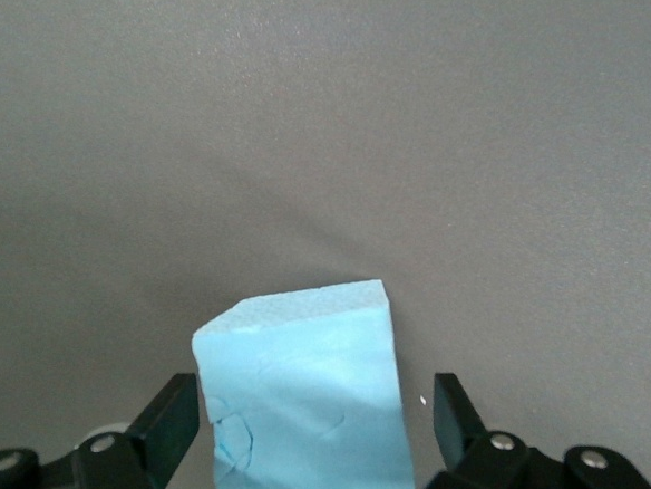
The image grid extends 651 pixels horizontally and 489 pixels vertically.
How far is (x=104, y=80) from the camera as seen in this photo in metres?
0.180

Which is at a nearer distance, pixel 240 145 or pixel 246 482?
pixel 246 482

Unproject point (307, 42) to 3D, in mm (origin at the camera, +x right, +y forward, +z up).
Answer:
(-7, 174, 82)

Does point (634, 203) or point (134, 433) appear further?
point (634, 203)

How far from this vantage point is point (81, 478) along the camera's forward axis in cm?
9.8

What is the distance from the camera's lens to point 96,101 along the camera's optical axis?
0.180m

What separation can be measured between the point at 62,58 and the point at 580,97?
0.700 feet

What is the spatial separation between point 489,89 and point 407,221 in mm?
63

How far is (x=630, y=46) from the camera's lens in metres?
0.167

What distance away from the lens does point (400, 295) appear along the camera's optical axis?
0.178 m

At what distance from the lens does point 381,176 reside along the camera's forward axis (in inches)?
6.91

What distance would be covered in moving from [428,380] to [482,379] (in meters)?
0.022

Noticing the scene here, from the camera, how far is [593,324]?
175mm

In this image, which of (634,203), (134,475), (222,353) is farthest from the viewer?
(634,203)

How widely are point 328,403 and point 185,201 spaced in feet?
0.346

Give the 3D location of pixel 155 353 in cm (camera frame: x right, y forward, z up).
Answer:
(-7.2, 18.5, -4.6)

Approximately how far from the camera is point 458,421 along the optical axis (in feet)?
0.389

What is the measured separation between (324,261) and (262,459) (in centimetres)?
8.0

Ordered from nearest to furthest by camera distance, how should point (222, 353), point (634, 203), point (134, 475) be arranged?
point (134, 475) < point (222, 353) < point (634, 203)

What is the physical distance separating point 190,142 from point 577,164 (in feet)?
0.522

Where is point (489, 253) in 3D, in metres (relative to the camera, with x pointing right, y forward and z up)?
(0.067, 0.175, -0.004)

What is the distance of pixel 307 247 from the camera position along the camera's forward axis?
179 millimetres
